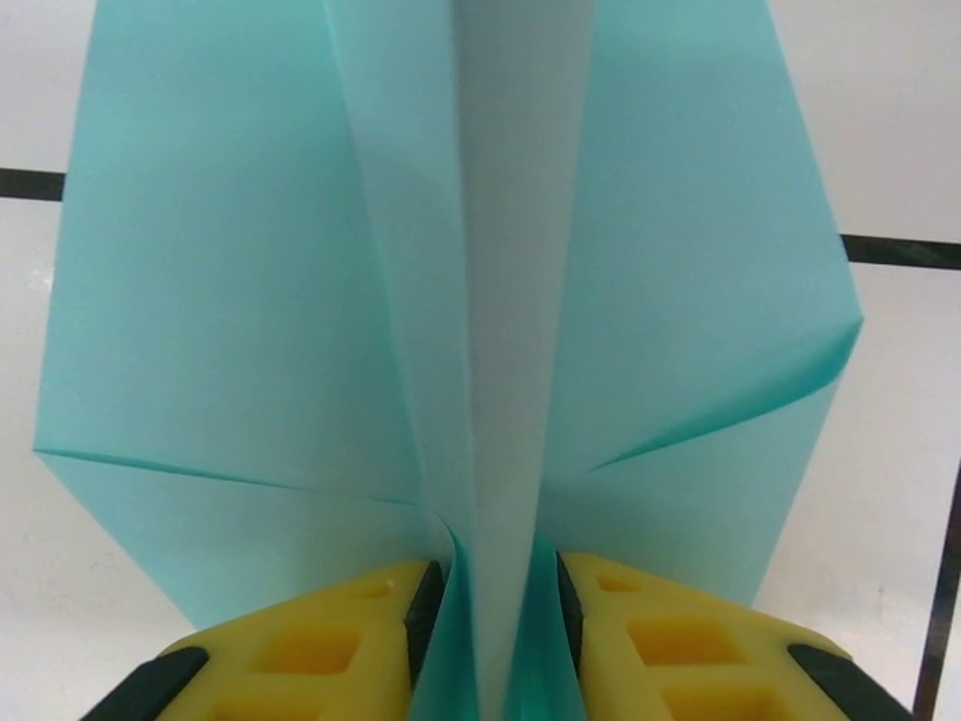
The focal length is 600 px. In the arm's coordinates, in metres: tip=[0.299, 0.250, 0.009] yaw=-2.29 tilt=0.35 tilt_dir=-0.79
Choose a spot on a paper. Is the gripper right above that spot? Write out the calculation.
Paper: at (439, 278)
Going straight down, the gripper lands at: (493, 585)
Gap right in the image ≈ -0.007 m
Gap up in the image ≈ 0.047 m
Image right, in the arm's axes = (cos(yaw), sin(yaw)) = (cos(-2.29), sin(-2.29)) = (-0.659, -0.752)
Image up, in the arm's axes = (-sin(yaw), cos(yaw)) = (0.752, -0.659)
Move = gap right × image right + gap up × image up = -0.007 × (-0.659, -0.752) + 0.047 × (0.752, -0.659) = (0.040, -0.026) m
New position = tip + move = (0.299, 0.250) + (0.040, -0.026) = (0.339, 0.224) m
Length of the move = √(0.040² + (-0.026)²) = 0.048 m
Lined up (within 0.02 m)? 0.048 ≥ 0.02, so no
